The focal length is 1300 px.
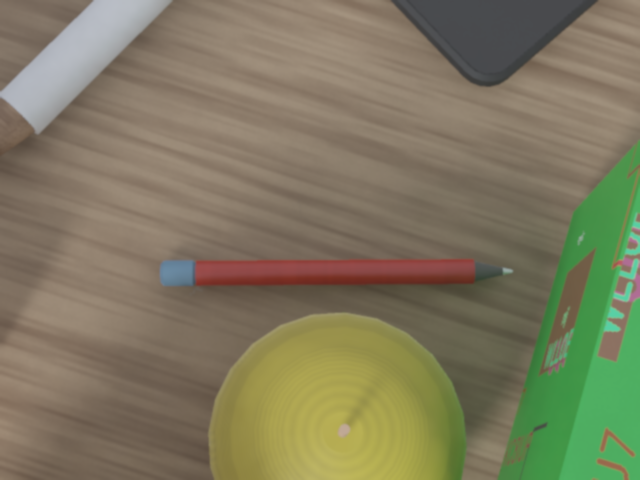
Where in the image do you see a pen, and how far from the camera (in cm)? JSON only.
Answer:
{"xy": [326, 272], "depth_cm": 39.5}

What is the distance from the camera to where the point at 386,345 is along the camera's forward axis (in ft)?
1.123

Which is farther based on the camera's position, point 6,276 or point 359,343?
point 6,276

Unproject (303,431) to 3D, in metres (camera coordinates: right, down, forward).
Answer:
(-0.004, 0.048, 0.328)

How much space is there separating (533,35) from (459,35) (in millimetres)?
24

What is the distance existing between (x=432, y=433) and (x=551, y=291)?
8.5 centimetres

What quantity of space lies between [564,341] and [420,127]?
0.096 m

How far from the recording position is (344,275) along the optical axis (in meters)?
0.395

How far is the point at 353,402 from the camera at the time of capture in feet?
1.081

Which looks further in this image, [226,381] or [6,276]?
[6,276]

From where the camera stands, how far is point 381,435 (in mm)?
328

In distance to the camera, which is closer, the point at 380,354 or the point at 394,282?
the point at 380,354

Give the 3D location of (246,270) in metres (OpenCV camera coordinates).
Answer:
(-0.022, 0.009, 0.394)

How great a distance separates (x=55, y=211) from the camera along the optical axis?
40.4cm

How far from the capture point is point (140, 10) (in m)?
0.404

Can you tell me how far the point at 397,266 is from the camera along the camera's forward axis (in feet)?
1.298

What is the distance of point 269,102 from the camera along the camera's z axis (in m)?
0.414

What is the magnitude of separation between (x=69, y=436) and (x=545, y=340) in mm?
144
